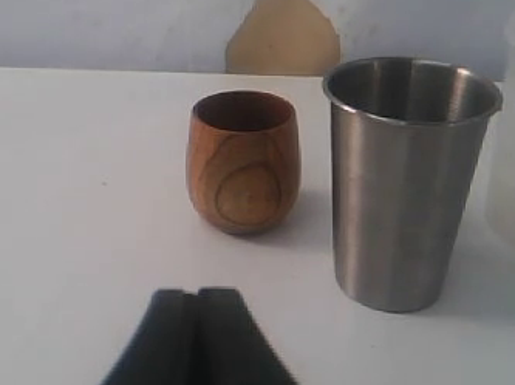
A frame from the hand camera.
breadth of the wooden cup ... 7.0 cm
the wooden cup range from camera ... 46.0 cm
